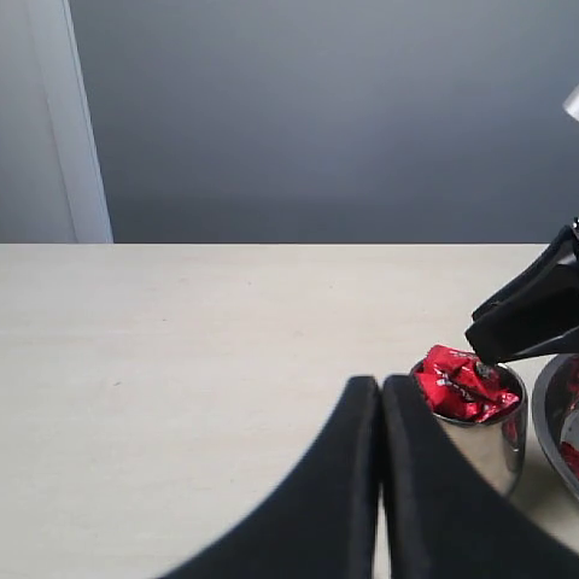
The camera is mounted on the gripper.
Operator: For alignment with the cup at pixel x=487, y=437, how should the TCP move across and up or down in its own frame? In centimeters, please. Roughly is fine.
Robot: 6 cm to the right; 14 cm down.
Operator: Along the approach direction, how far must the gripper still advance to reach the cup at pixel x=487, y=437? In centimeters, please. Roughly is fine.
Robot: About 18 cm.
